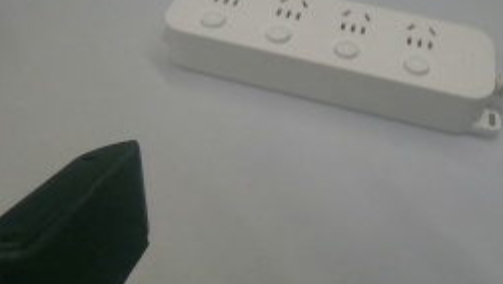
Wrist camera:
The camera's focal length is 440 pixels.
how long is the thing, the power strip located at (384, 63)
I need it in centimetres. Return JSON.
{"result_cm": 19.9}
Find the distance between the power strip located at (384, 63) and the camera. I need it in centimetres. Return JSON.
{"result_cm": 25.2}
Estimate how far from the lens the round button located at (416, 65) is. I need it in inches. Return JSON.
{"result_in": 9.8}
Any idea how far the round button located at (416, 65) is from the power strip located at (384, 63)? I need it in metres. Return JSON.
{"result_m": 0.018}
